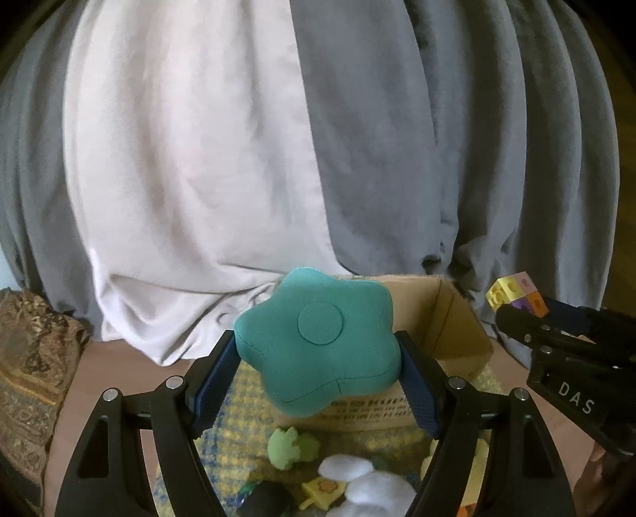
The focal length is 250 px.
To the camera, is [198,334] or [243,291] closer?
[198,334]

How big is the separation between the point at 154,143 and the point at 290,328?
31.6 centimetres

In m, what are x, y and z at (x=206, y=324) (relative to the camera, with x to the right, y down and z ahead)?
(-0.186, 0.095, 0.384)

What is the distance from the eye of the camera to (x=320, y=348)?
0.330 feet

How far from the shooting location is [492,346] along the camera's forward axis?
0.189 m

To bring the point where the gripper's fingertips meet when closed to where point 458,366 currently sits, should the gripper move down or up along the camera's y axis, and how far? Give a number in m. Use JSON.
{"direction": "down", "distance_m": 0.056}

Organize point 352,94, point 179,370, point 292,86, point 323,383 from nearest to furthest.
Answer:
point 323,383 < point 352,94 < point 292,86 < point 179,370

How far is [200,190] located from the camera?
0.310 metres

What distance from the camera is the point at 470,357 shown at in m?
0.183

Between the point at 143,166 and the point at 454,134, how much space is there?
48.9 centimetres

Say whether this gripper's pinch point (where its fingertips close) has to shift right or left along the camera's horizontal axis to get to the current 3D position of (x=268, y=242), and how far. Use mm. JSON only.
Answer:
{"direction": "left", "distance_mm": 67}

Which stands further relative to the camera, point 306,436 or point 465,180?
point 465,180

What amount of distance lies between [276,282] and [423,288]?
0.835 feet

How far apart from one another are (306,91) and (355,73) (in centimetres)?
8.4

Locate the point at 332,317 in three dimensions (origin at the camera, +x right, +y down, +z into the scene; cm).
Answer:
(0.8, 2.2, 10.8)

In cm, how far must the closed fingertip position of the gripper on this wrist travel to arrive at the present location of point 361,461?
18.0

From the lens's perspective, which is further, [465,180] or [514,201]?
[465,180]

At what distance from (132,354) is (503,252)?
0.782 m

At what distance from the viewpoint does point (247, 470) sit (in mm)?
215

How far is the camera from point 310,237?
0.410m

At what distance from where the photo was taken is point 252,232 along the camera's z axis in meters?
0.337

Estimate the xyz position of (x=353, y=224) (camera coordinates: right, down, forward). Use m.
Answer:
(0.063, -0.075, 0.400)

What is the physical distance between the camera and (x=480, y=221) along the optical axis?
1.029 ft

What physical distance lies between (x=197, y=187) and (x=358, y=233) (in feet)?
0.878

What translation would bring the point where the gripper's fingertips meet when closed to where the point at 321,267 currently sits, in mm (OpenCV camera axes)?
(12, -38, 309)

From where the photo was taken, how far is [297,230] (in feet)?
1.219

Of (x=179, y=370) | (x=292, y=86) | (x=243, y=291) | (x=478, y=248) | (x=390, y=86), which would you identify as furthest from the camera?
(x=243, y=291)
